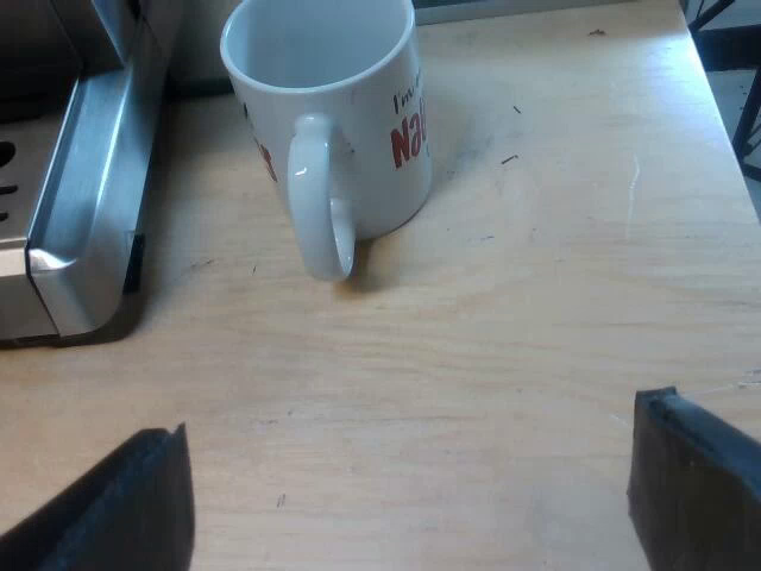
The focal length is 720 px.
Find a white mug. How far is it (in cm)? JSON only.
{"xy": [333, 113], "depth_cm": 28.7}
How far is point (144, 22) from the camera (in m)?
0.394
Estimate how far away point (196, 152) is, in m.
0.407
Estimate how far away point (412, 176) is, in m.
0.341
